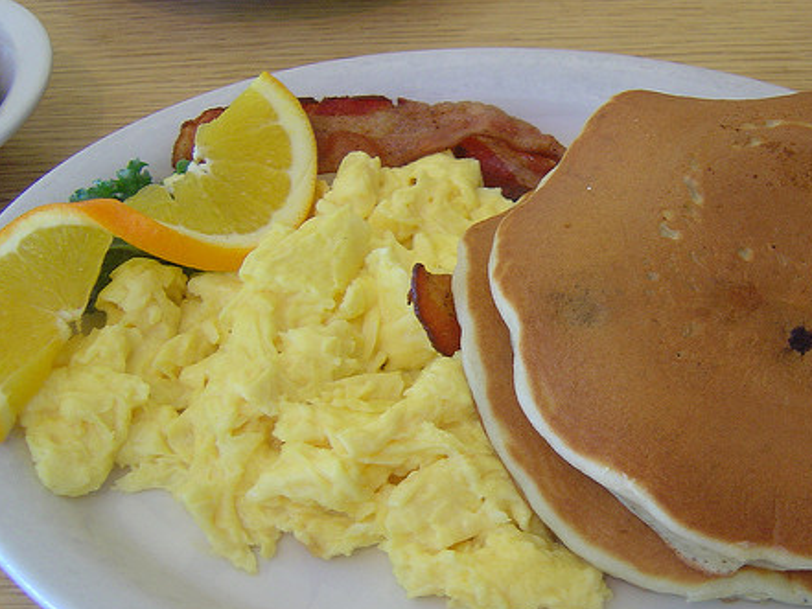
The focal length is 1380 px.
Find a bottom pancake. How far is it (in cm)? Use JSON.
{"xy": [630, 532], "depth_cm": 31.6}
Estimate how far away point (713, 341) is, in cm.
32.0
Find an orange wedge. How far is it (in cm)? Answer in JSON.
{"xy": [227, 184], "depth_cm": 38.0}
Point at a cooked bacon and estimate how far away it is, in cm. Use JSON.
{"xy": [420, 137], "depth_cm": 40.8}
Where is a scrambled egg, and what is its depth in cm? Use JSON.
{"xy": [310, 402], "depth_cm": 34.4}
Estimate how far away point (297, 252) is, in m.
0.36
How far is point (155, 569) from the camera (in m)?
0.32
